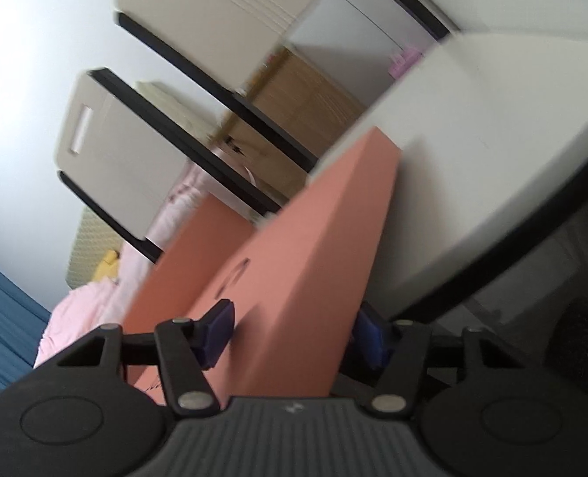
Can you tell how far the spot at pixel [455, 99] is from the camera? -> Estimated at 26.1 cm.
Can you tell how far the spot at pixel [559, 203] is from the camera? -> Estimated at 13.2 cm.
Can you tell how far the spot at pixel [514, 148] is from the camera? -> Estimated at 16.1 cm.
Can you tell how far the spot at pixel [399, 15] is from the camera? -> Estimated at 92.9 cm.
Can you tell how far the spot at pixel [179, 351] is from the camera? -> Estimated at 8.0 cm.
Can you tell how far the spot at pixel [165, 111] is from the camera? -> Estimated at 135.5 cm.
